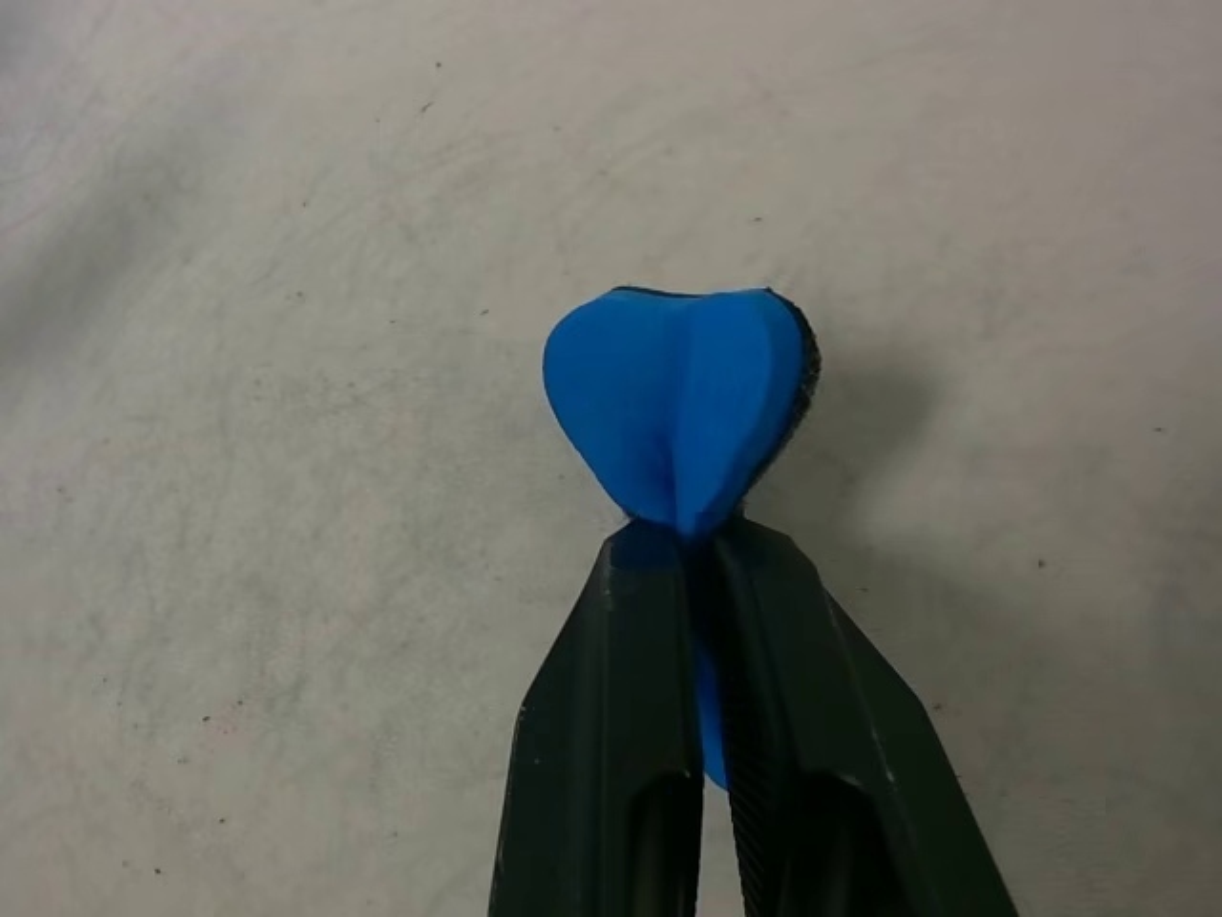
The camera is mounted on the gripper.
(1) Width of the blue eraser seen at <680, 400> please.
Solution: Approx. 3.1 centimetres
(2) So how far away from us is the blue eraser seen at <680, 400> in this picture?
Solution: Approx. 9.2 centimetres
